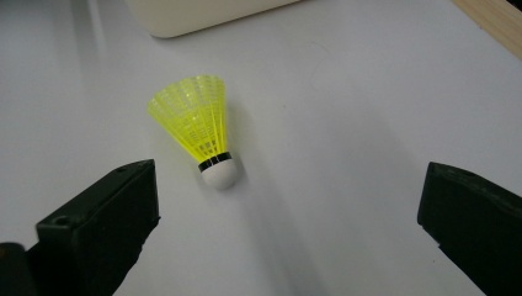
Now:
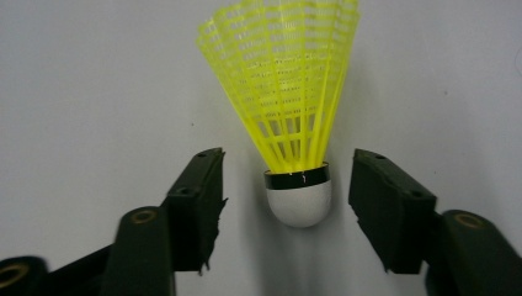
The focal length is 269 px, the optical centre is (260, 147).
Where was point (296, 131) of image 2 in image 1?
[205, 136]
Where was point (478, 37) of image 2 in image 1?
[293, 76]
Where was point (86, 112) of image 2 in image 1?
[82, 170]
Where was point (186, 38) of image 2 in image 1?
[137, 112]
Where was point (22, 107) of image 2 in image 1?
[34, 179]
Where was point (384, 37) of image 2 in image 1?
[248, 86]
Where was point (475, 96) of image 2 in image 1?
[299, 104]
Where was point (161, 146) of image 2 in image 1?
hidden
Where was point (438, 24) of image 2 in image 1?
[273, 73]
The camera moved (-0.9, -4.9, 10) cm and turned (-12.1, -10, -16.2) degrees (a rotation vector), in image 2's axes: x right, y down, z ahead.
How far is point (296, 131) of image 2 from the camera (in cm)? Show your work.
In image 1: (205, 136)
Lens distortion: small
Without the rotation = (205, 136) rotated by (12.1, 10, 16.2) degrees = (265, 70)
Disparity in y = 70 - 131 = -61 px
Pixels from centre = 70 - 147 = -77 px
Depth = (focal length · move down - pixels from centre · move ahead) / disparity = (269 · (-4.9) - (-77) · 10) / (-61) = (-1318.1 - (-770)) / (-61) = -548.1 / (-61) = 9.0 cm
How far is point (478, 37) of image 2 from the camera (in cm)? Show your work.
In image 1: (293, 76)
Lens distortion: small
Without the rotation = (293, 76) rotated by (12.1, 10, 16.2) degrees = (377, 28)
Disparity in x = 377 - 478 = -101 px
Pixels from centre = 377 - 260 = 117 px
Depth = (focal length · move right - pixels from centre · move ahead) / disparity = (269 · (-0.9) - 117 · 10) / (-101) = (-242.1 - 1170) / (-101) = -1412.1 / (-101) = 14.0 cm
